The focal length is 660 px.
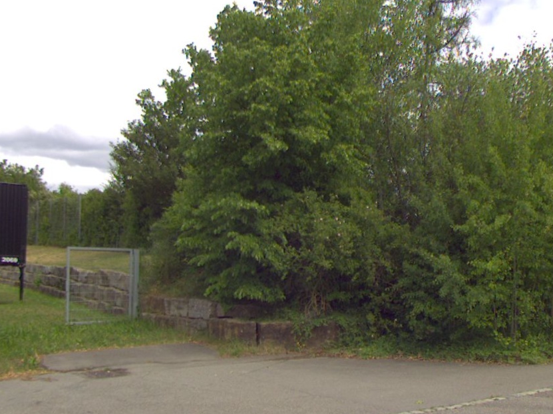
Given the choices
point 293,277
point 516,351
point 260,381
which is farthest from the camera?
point 293,277

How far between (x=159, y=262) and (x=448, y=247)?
294 inches

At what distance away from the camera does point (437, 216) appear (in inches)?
528

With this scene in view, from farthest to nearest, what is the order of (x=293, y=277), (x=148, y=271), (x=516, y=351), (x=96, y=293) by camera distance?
(x=96, y=293), (x=148, y=271), (x=293, y=277), (x=516, y=351)

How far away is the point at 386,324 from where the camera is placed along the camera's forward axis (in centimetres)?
1400

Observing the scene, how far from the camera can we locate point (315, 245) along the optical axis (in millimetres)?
13671

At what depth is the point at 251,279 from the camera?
1395 cm

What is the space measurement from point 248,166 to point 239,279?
2.82m

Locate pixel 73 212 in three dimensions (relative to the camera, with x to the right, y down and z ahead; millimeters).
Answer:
(-12233, 370, 39912)

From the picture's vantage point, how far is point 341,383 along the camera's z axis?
9.75m

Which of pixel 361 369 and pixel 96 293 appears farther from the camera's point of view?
pixel 96 293

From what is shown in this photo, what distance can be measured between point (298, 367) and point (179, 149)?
5932 mm

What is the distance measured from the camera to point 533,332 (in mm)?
12840

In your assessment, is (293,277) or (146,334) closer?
(146,334)

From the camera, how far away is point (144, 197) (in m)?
29.0

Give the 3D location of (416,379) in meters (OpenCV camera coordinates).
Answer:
(2.18, 2.58, 10.10)

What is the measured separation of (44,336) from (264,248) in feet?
15.9

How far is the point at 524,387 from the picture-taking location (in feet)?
30.3

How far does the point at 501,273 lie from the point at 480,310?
2.69 feet

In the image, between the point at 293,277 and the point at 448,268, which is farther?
the point at 293,277

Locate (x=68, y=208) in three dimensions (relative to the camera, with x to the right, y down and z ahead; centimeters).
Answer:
(-1272, 10, 4054)

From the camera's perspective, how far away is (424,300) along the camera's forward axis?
13597mm

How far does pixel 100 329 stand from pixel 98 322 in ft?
6.26
